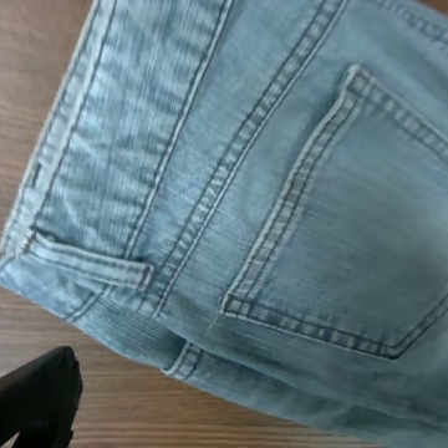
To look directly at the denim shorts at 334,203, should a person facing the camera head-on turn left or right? left
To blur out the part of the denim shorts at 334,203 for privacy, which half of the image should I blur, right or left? right
